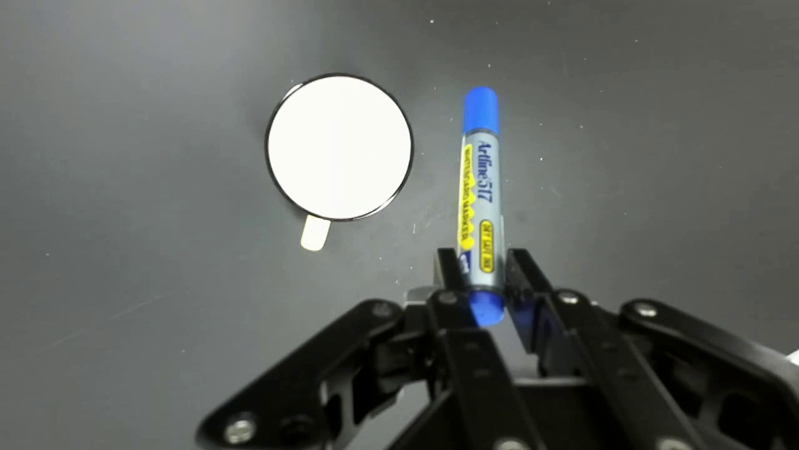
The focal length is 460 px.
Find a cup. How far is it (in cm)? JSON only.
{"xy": [341, 147], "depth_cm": 29.2}
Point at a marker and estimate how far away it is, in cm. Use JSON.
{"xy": [481, 182], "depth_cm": 20.0}
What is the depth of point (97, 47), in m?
0.335
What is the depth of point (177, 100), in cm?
35.2
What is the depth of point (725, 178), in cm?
44.7
